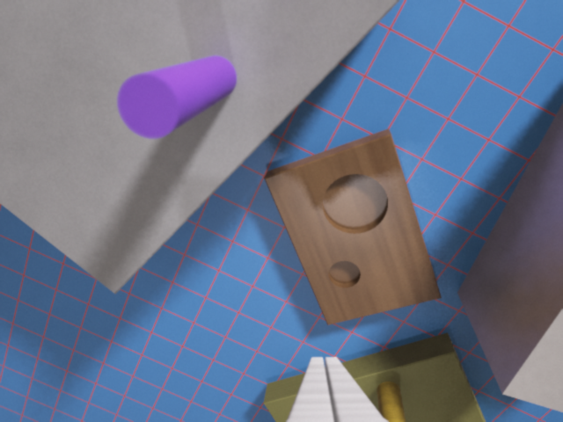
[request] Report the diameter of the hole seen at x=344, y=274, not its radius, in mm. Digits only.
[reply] 14
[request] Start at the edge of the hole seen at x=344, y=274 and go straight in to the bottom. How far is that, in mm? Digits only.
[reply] 3
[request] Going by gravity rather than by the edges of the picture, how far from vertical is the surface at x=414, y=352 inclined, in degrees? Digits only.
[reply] 0
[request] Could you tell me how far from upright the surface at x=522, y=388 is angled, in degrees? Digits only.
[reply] 90
